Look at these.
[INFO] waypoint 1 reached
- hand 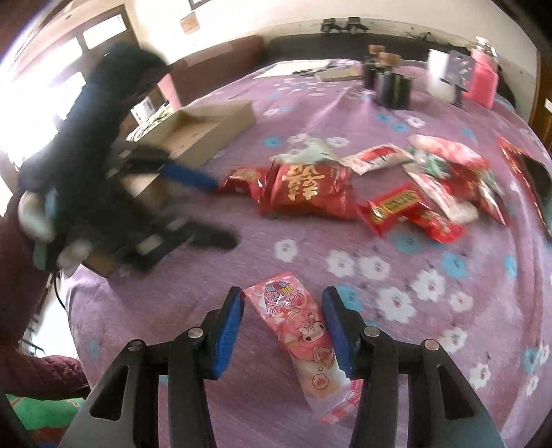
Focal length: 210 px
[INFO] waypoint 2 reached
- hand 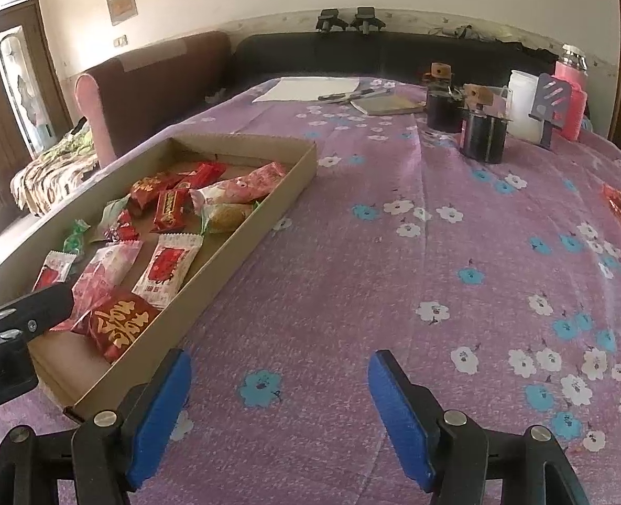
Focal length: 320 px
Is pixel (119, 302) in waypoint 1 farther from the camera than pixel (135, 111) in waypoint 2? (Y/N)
N
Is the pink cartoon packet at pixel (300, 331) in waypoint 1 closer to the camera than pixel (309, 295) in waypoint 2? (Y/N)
Y
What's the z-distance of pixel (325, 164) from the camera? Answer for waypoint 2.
34.3 cm
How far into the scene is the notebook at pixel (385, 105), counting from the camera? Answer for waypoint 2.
49.9 cm
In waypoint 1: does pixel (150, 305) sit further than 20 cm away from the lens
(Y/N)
N
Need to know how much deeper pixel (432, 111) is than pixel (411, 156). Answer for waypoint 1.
5.4 cm
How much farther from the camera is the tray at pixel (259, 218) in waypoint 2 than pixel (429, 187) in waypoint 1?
7.8 cm
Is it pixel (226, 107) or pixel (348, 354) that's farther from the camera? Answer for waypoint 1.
pixel (226, 107)
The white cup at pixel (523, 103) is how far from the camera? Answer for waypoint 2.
37.1 cm
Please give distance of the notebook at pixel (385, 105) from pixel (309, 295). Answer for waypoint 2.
42.4 cm
